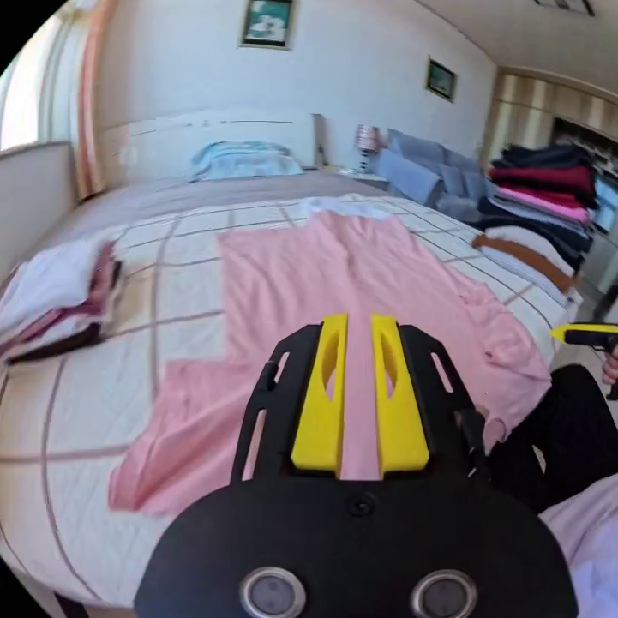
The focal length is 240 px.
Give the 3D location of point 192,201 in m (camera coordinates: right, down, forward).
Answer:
(-0.503, -0.446, 0.914)

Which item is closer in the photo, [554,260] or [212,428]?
[212,428]

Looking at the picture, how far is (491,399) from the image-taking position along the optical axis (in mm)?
248

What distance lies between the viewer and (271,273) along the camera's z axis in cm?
43.8

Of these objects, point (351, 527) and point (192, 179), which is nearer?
point (351, 527)

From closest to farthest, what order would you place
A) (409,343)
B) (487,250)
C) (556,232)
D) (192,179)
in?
1. (409,343)
2. (556,232)
3. (487,250)
4. (192,179)

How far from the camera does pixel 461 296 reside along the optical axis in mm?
399

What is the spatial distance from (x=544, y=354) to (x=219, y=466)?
0.582m

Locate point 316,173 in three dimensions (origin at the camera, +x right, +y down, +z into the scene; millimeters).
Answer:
(25, -968, 1583)

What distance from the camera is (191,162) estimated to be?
1.558 m

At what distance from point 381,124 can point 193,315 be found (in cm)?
265.5

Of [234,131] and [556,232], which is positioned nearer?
[556,232]

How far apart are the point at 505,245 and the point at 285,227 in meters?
0.650

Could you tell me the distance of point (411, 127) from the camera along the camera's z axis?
208.0 cm

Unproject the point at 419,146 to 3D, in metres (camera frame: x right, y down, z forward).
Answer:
(1.085, -1.751, 2.031)

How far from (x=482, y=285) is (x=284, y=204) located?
2.333 ft

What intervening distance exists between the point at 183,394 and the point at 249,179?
1.420 m

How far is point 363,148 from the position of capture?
1.954 metres

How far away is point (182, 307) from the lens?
35.2 centimetres

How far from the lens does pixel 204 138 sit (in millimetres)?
1556

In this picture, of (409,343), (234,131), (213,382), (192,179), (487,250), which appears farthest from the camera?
(234,131)

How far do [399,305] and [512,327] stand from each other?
0.737 ft

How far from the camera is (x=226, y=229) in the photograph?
62.4cm
